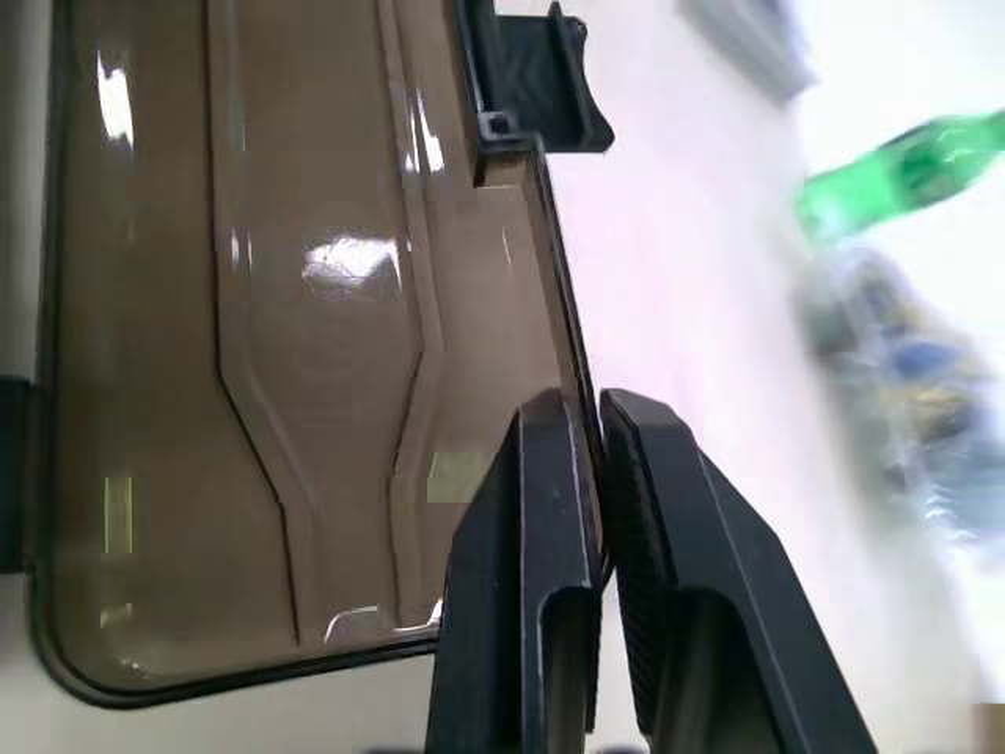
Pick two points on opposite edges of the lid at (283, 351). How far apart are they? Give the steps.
Real span ≈ 8.7 cm
Edge pixels: (43, 351), (578, 351)
Apparent span = 578 − 43 = 535 px
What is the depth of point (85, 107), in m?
0.112
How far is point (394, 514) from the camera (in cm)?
11.0
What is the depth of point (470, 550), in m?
0.065
